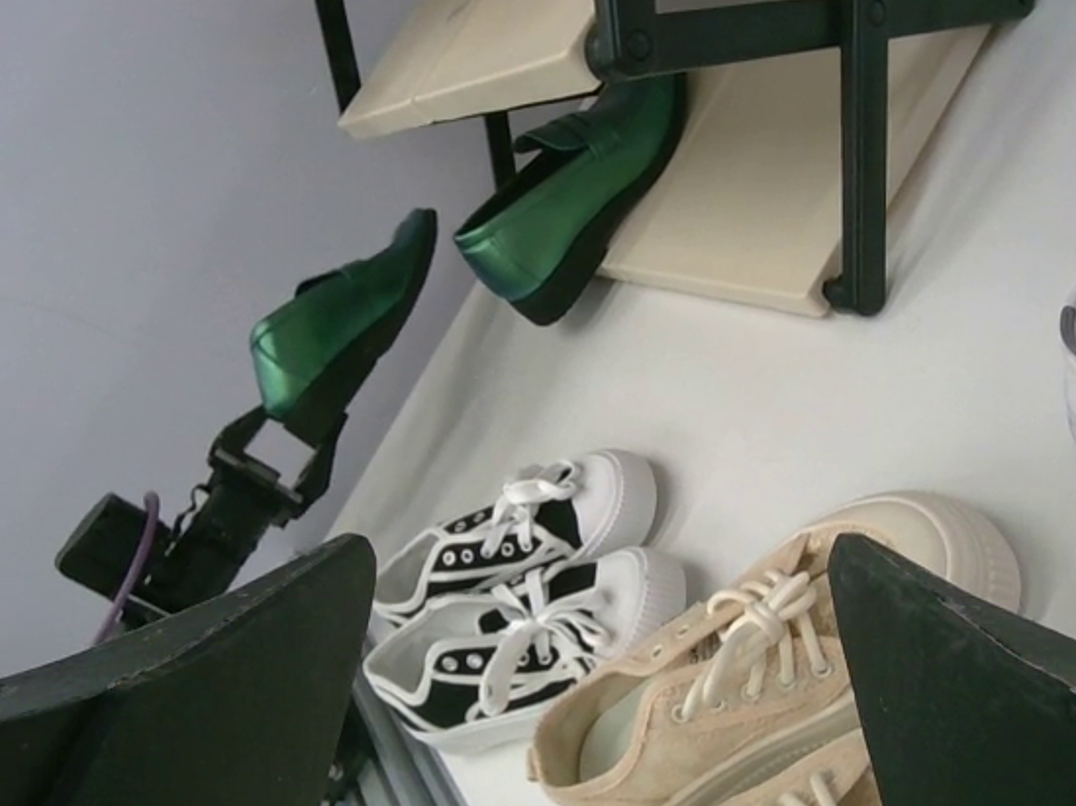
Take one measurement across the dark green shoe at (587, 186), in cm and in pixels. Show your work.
Physical size ≈ 11.6 cm
Edges: (517, 139), (627, 212)
Size in pixels = √((627 - 517)² + (212 - 139)²) = 132 px
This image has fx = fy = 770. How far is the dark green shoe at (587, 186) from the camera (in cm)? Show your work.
Distance = focal length × physical size / size in pixels = 770 × 11.6 / 132 = 67.7 cm
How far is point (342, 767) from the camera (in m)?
0.644
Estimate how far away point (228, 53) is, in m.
0.784
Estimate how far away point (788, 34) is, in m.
0.381
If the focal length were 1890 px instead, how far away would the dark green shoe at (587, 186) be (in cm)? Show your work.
Distance = focal length × physical size / size in pixels = 1890 × 11.6 / 132 = 166.1 cm
